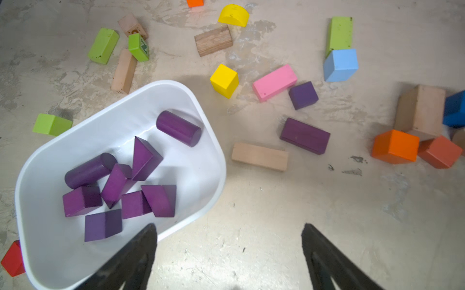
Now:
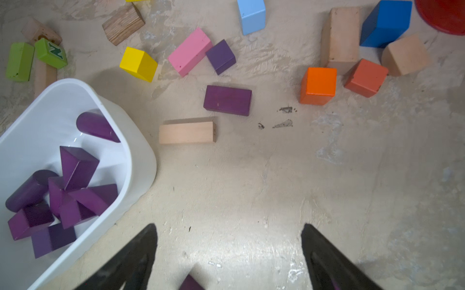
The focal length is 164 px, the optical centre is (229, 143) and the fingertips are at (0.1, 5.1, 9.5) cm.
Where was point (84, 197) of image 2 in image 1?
[149, 192]
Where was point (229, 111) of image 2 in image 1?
[305, 146]
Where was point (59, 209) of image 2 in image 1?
[120, 197]
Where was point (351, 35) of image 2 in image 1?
[436, 112]
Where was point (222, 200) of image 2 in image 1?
[282, 230]
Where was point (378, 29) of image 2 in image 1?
[459, 113]
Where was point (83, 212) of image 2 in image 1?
[144, 206]
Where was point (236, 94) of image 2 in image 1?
[315, 133]
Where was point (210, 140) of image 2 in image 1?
[283, 169]
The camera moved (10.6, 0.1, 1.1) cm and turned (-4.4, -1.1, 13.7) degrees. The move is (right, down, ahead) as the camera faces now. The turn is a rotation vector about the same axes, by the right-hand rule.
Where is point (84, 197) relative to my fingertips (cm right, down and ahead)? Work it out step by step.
In image 1: (149, 192)
Lens distortion: small
Corrected for the turn = (149, 192) rotated by (4.4, 1.1, -13.7) degrees = (167, 195)
Disparity in x = 167 - 84 = 83 px
Pixels from centre = 167 - 229 = -62 px
Depth = (focal length × move right - pixels from centre × move ahead) / disparity = (164 × 10.6 - (-62) × 1.1) / 83 = (1738.4 - (-68.2)) / 83 = 1806.6 / 83 = 21.8 cm
Right of the camera ≈ -19.5 cm
Down from the camera ≈ 6.8 cm
From the fingertips = (right, down, depth) - fingertips = (-19.5, 6.8, 21.8) - (0.1, 5.1, 9.5) = (-19.6, 1.7, 12.3) cm
Is that point where the fingertips would close? no
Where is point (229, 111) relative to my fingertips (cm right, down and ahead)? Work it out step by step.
In image 1: (305, 146)
Lens distortion: small
Corrected for the turn = (305, 146) rotated by (4.4, 1.1, -13.7) degrees = (306, 115)
Disparity in x = 306 - 229 = 77 px
Pixels from centre = 306 - 229 = 77 px
Depth = (focal length × move right - pixels from centre × move ahead) / disparity = (164 × 10.6 - 77 × 1.1) / 77 = (1738.4 - 84.7) / 77 = 1653.7 / 77 = 21.5 cm
Right of the camera ≈ 0.0 cm
Down from the camera ≈ -4.0 cm
From the fingertips = (right, down, depth) - fingertips = (0.0, -4.0, 21.5) - (0.1, 5.1, 9.5) = (-0.1, -9.1, 12.0) cm
Is that point where the fingertips would close? no
